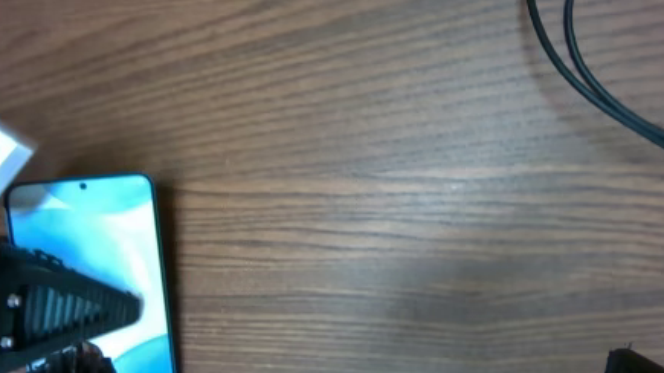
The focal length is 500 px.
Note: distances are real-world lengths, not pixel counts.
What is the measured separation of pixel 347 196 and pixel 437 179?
0.184 feet

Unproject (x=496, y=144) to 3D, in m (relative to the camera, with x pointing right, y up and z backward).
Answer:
(0.098, 0.025, -0.289)

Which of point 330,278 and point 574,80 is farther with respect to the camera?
point 330,278

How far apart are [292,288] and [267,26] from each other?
17.1cm

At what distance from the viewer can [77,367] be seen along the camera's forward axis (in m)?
0.09

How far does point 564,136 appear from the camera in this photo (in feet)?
0.92

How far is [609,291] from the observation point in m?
0.27

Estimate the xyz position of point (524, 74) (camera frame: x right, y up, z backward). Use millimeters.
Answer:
(115, 67, -288)

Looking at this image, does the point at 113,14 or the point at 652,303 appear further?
the point at 113,14

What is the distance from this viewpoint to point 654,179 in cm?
26.7

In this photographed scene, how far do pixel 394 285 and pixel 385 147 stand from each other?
0.275ft

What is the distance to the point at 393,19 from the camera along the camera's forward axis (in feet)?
1.02

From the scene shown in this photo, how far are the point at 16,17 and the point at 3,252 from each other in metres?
0.21

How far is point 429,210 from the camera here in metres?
0.29

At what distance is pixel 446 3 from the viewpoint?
0.30 meters

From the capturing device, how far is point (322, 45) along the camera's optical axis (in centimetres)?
32.0

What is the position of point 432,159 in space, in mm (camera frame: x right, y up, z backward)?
(61, 16, -297)

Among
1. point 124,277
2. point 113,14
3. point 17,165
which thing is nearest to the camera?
point 17,165

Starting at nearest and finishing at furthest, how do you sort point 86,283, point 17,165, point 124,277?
1. point 17,165
2. point 86,283
3. point 124,277

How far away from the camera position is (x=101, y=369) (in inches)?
3.66

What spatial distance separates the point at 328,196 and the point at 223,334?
0.11 m

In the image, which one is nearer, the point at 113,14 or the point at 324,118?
the point at 324,118

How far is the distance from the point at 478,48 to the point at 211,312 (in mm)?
236
